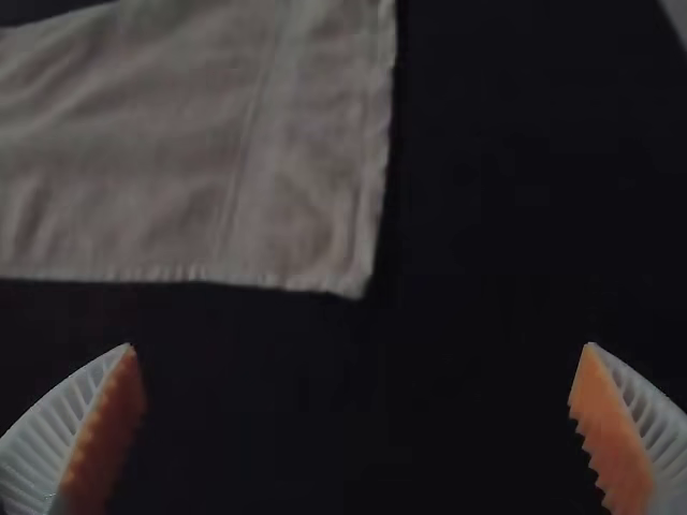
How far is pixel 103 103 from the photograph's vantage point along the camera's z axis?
381 mm

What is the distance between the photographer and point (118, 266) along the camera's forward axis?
318mm

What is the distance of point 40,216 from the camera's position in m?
0.34

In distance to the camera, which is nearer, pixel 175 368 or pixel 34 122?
pixel 175 368

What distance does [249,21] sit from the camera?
0.40 meters

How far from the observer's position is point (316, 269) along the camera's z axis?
0.30 meters

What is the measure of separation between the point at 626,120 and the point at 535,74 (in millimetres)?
68

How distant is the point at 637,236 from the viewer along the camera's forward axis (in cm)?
29.0

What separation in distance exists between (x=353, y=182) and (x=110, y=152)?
16.8cm

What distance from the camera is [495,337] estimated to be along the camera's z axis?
276 millimetres

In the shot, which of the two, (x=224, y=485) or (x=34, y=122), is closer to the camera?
(x=224, y=485)

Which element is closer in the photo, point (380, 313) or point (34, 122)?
point (380, 313)

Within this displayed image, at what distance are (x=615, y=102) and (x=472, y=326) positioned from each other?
186 mm

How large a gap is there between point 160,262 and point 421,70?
201mm

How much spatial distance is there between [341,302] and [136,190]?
15.0 cm

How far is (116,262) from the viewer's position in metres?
0.32

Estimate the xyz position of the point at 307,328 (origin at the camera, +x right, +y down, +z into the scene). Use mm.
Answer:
(-22, 29, 290)

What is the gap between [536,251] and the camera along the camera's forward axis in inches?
11.57

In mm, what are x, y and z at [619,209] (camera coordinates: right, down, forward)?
(150, -34, 299)

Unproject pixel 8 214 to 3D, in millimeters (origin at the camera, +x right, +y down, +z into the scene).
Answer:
(-243, -40, 349)

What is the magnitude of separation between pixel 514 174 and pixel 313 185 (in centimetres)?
11.2
